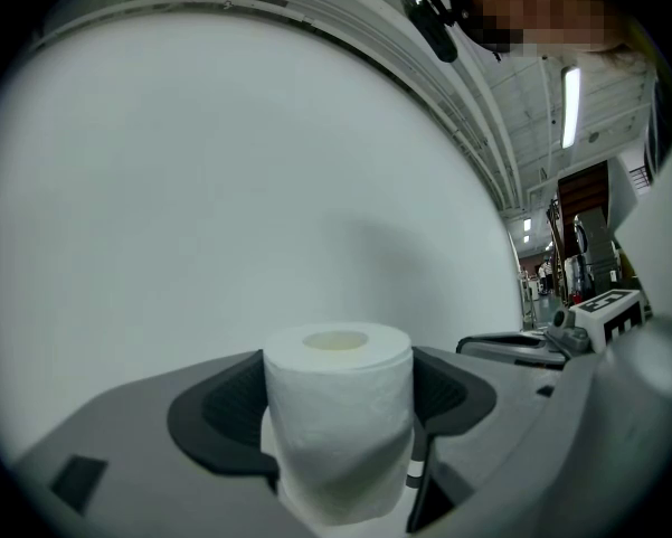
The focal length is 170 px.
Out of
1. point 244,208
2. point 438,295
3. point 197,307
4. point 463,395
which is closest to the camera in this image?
point 463,395

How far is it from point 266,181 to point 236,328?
0.566ft

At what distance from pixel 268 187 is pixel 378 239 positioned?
16.8 cm

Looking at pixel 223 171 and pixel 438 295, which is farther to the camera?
pixel 438 295

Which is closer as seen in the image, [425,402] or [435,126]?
[425,402]

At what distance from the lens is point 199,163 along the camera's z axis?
152mm

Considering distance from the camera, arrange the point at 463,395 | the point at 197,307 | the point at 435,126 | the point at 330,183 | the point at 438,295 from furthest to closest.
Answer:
the point at 435,126
the point at 438,295
the point at 330,183
the point at 197,307
the point at 463,395

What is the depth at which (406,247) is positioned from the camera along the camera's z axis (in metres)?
0.28

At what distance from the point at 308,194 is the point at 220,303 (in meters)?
0.17

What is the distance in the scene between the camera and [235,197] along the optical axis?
0.17 meters

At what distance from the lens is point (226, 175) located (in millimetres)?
168

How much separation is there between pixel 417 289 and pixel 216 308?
284 mm

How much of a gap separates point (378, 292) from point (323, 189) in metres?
0.16

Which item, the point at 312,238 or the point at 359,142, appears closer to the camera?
the point at 312,238

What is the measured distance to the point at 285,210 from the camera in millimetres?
193

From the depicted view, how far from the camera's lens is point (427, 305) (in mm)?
273

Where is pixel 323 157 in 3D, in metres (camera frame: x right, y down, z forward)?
(-0.020, -0.177, 0.239)

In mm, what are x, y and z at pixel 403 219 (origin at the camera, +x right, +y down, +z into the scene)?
(123, -91, 291)

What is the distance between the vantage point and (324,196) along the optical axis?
0.22 m

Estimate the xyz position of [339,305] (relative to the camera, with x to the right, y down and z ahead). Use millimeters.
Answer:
(4, 44, 197)

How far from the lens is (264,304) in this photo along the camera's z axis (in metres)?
0.16

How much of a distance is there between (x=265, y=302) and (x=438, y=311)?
0.991 feet

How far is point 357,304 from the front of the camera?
20.8 centimetres
